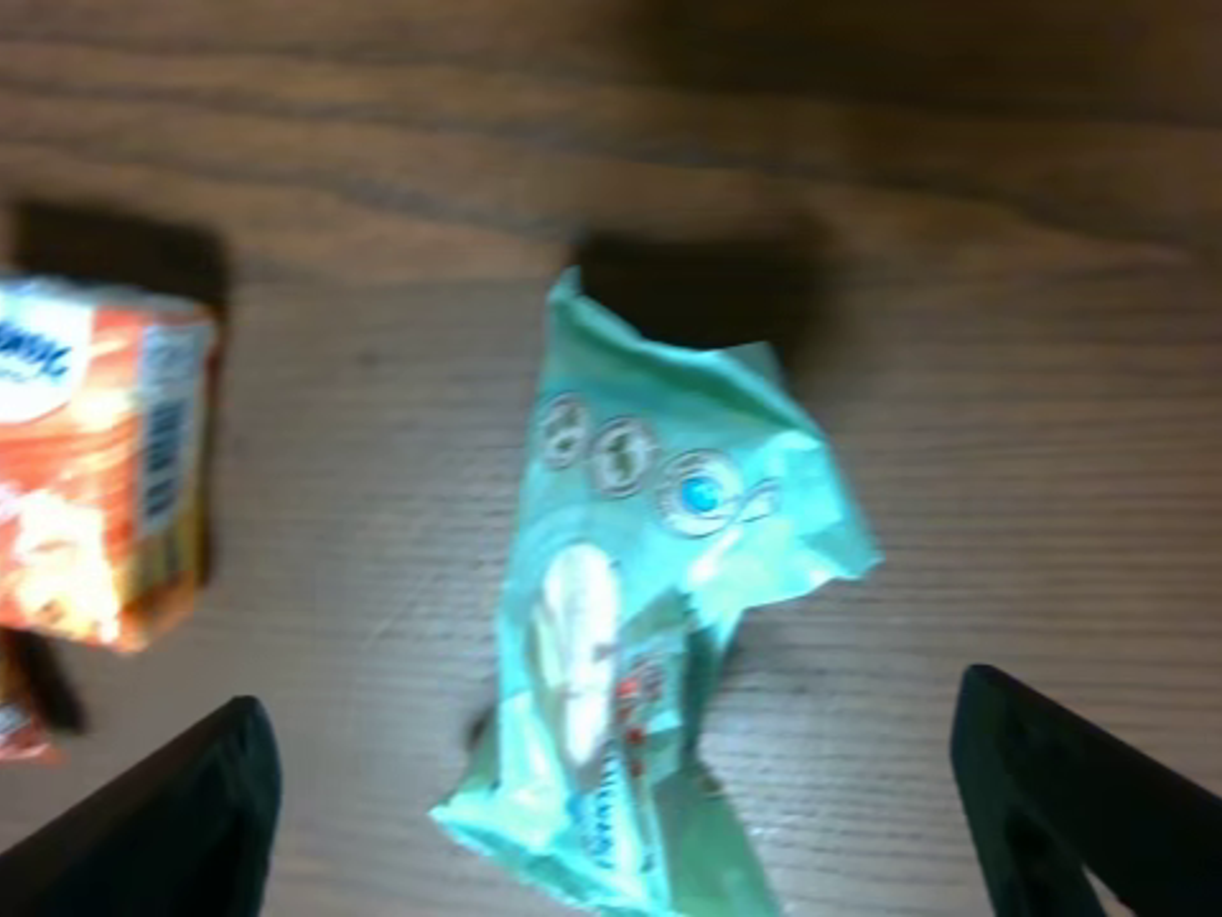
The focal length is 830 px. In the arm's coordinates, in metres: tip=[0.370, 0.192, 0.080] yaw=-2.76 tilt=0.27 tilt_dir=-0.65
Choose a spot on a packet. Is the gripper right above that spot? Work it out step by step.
Packet: pixel (59, 365)
Spot straight below the gripper: (632, 612)
Gap right in the image ≈ -0.112 m
Gap up in the image ≈ 0.038 m
Image right, in the arm's axes = (cos(yaw), sin(yaw)) = (cos(-2.76), sin(-2.76)) = (-0.928, -0.372)
Image up, in the arm's axes = (-sin(yaw), cos(yaw)) = (0.372, -0.928)
Move = gap right * image right + gap up * image up = -0.112 * (-0.928, -0.372) + 0.038 * (0.372, -0.928) = (0.118, 0.006) m
New position = tip + move = (0.370, 0.192) + (0.118, 0.006) = (0.488, 0.198) m
Length of the move = sqrt(0.118^2 + 0.006^2) = 0.118 m
Lined up (within 0.02 m)? 0.118 >= 0.02, so no
